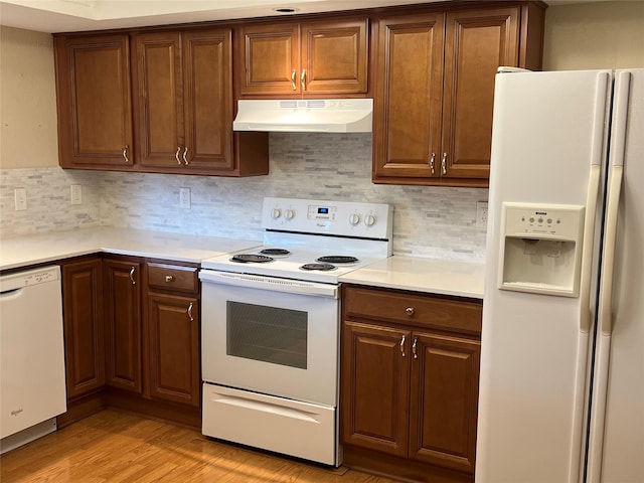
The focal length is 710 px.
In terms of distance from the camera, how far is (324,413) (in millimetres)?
3100

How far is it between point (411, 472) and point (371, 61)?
5.93 ft

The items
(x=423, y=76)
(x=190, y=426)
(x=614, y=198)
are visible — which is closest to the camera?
(x=614, y=198)

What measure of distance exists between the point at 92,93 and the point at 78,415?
1.74m

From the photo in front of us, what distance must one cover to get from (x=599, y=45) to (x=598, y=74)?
0.89 m

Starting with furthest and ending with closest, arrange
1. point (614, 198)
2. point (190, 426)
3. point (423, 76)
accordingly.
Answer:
1. point (190, 426)
2. point (423, 76)
3. point (614, 198)

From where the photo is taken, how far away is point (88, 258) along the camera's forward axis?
3562mm

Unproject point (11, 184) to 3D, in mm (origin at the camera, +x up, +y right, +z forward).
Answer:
(310, -1694, 3871)

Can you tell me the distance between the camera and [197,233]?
4.07m

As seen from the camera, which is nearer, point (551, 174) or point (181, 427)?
point (551, 174)

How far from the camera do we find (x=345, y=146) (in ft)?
11.7

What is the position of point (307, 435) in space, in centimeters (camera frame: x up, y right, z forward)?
(-86, -6, 316)

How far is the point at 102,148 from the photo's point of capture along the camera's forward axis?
3926mm

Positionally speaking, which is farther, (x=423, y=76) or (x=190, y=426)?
(x=190, y=426)

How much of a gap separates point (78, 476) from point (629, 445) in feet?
7.37

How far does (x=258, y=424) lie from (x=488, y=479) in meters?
1.14

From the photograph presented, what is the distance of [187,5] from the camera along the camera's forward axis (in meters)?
3.27

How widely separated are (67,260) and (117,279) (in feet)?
0.91

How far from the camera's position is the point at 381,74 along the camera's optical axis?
10.2 feet

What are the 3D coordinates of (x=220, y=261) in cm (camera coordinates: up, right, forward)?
(-9, -47, 330)

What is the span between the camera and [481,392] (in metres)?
2.55

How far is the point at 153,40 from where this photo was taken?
367 cm
